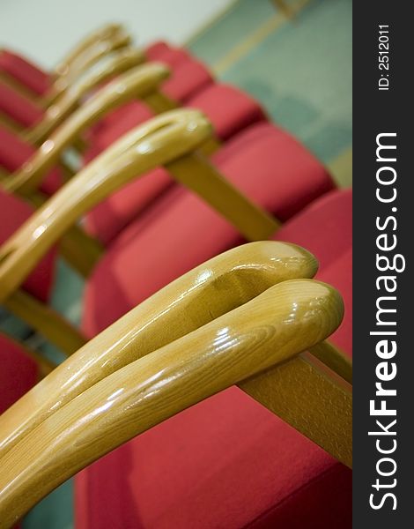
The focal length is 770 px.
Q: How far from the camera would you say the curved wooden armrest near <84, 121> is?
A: About 148 cm
